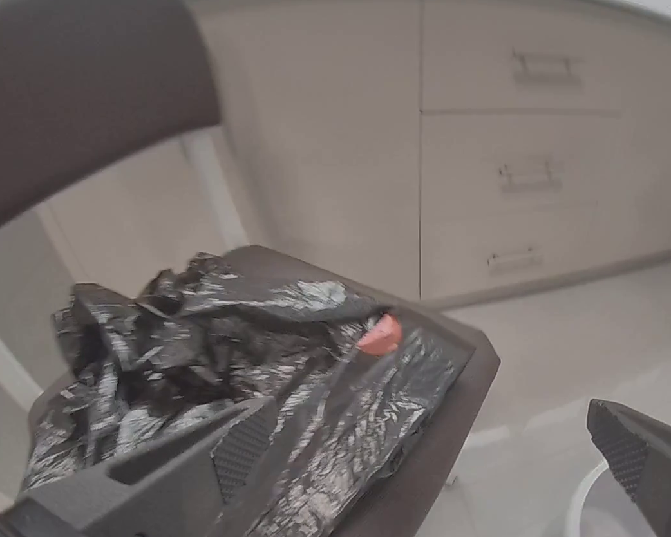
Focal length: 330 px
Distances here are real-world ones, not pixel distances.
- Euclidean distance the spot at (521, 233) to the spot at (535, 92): 319 mm
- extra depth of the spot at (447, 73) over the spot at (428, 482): 261 mm
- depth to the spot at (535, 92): 467 mm
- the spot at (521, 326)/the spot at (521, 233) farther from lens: the spot at (521, 326)
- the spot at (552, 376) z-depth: 652 mm
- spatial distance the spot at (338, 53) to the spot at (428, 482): 538 mm
